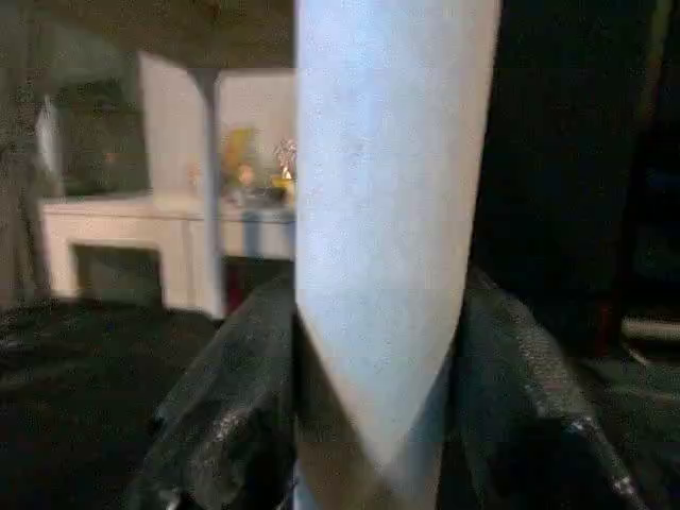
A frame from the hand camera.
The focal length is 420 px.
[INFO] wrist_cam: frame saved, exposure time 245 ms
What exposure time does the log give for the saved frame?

The log gives an exposure time of 245 ms.

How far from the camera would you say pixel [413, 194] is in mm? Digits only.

75

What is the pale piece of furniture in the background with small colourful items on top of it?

A desk or table

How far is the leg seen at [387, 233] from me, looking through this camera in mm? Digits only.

76

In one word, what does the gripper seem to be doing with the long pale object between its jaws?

Gripping

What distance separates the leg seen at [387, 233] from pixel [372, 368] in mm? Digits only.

27

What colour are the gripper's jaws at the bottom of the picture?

The gripper's jaws are black or dark grey.

